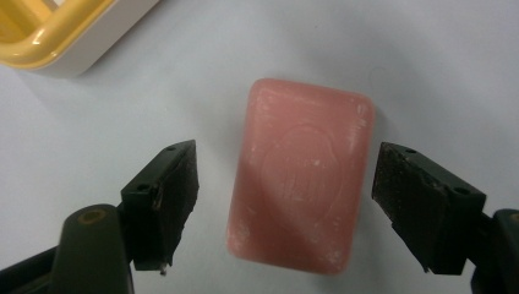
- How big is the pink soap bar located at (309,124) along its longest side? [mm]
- about 75 millimetres
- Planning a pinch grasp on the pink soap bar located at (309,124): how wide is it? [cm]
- about 5.0 centimetres
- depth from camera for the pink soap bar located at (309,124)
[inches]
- about 4.2 inches
